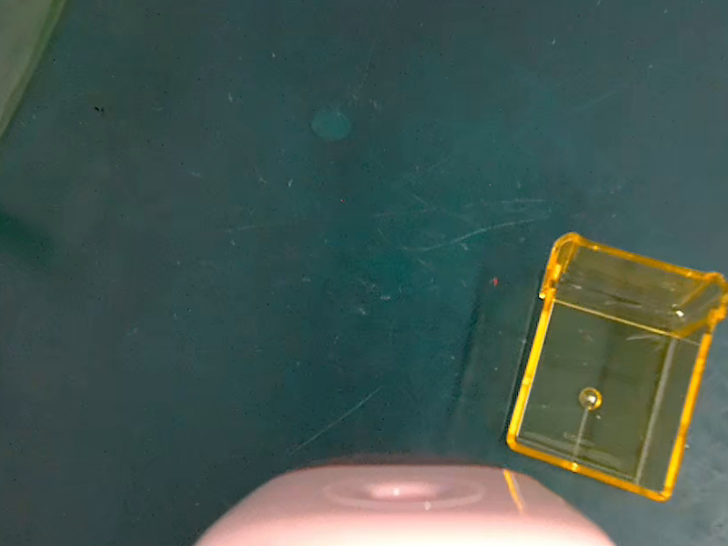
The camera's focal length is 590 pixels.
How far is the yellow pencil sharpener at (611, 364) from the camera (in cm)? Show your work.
Actual size ~ 5.3 cm
Edge pixels: (532, 340), (698, 390)
Apparent size = sqrt((698 - 532)**2 + (390 - 340)**2) = 173 px
Distance from the camera = focal length * actual size / apparent size = 590 * 5.3 / 173 = 18.1 cm
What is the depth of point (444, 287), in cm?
20.2
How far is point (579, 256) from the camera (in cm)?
17.9
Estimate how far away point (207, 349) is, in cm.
20.8
